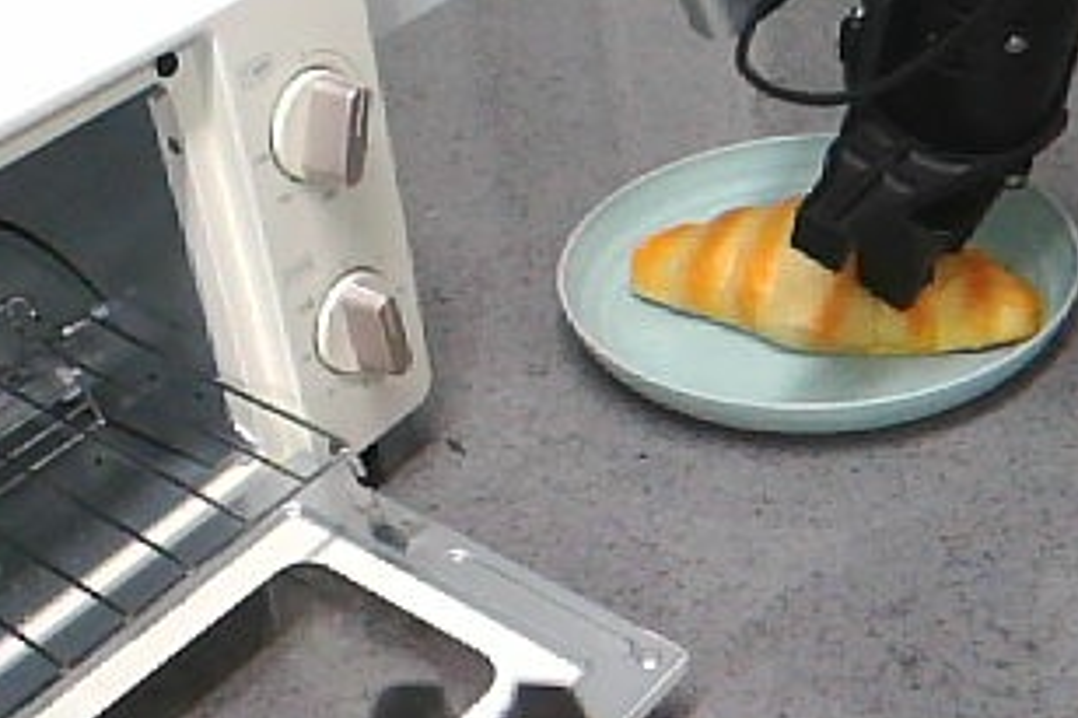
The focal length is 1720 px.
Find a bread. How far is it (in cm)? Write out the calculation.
Location: (733, 267)
Edges: (651, 238), (1027, 335)
Span in the image = √((1027 - 651)² + (335 - 238)²) = 388 px
True span ≈ 14.9 cm
Depth = focal length × true span / span in the image = 1720 × 14.9 / 388 = 66.1 cm
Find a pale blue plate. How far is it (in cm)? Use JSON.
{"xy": [719, 373], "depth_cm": 64.9}
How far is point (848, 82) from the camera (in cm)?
57.1
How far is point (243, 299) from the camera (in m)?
0.539
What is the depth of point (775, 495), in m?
0.594
